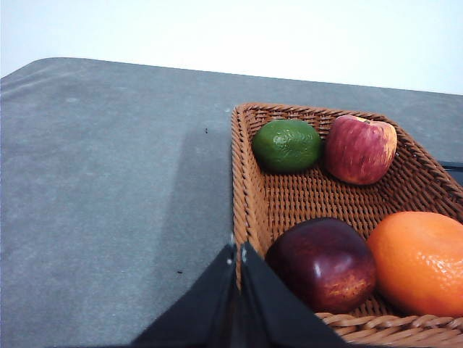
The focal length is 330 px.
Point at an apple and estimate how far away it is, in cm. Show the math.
Position in the image: (360, 145)
Edge pixels: (326, 144), (393, 157)
Apparent span = √((393 - 326)² + (157 - 144)²) = 68 px
Physical span ≈ 6.8 cm
Distance from the camera = focal length · physical span / apparent span = 330 · 6.8 / 68 = 33.0 cm
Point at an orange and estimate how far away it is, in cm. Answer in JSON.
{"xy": [415, 246], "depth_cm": 21.1}
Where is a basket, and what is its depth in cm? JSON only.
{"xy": [270, 202], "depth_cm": 32.1}
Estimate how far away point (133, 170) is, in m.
0.365
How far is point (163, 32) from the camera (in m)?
0.660
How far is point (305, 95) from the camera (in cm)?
64.4
